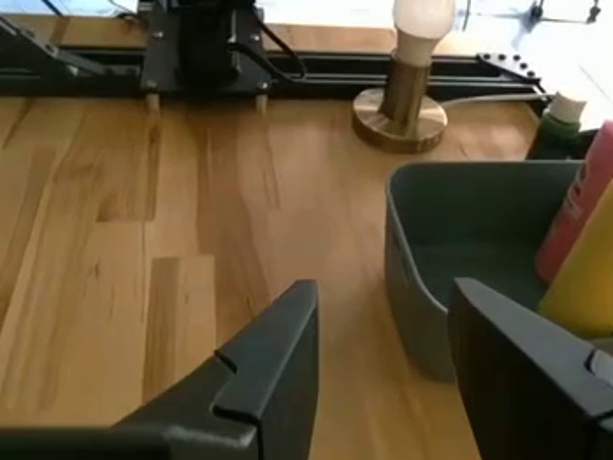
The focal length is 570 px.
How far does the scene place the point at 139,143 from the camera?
0.519 meters

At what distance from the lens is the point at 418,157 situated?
1.781 feet

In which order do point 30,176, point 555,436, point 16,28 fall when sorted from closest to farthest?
point 555,436 < point 30,176 < point 16,28

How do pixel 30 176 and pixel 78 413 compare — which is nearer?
pixel 78 413

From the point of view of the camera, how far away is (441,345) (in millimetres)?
335

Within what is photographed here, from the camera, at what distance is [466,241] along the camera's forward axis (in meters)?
0.447

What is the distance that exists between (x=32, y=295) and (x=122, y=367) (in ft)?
0.284

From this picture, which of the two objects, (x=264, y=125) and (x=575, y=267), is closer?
(x=575, y=267)

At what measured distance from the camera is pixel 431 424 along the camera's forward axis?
347 millimetres

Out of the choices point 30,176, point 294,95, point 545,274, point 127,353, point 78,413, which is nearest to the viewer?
point 78,413

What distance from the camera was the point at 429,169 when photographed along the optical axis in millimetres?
399

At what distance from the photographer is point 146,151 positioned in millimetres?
512

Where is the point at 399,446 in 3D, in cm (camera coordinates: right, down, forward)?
(5.5, 12.6, 33.5)

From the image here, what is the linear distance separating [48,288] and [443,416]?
27.3 cm

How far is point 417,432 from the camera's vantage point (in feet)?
1.122

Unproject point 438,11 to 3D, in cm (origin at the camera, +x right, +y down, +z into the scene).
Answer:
(11.6, -19.2, 48.3)

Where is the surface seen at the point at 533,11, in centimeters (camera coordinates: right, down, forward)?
(125.2, -120.7, 300.2)

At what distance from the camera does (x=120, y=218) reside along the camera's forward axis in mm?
450

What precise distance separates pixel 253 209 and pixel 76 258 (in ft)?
0.451

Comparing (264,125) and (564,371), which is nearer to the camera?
(564,371)

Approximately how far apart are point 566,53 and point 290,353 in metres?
3.024

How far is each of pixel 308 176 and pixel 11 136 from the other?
0.264 m

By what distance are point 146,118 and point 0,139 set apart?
124 mm
